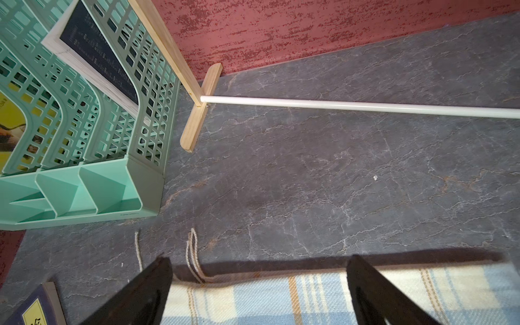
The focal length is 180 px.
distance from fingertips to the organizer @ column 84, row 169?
33.5 cm.
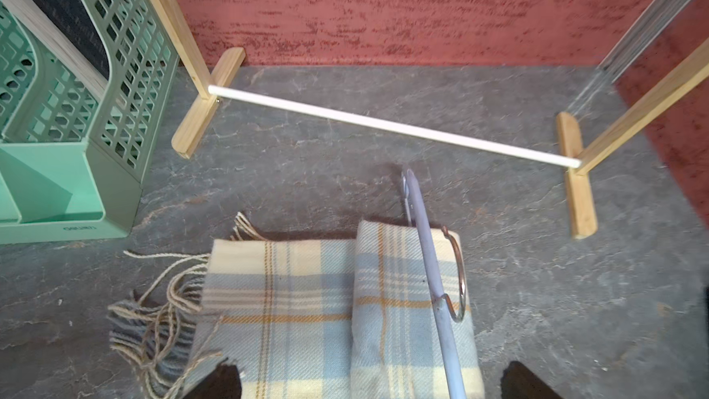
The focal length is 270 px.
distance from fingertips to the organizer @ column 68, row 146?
38.9 cm.
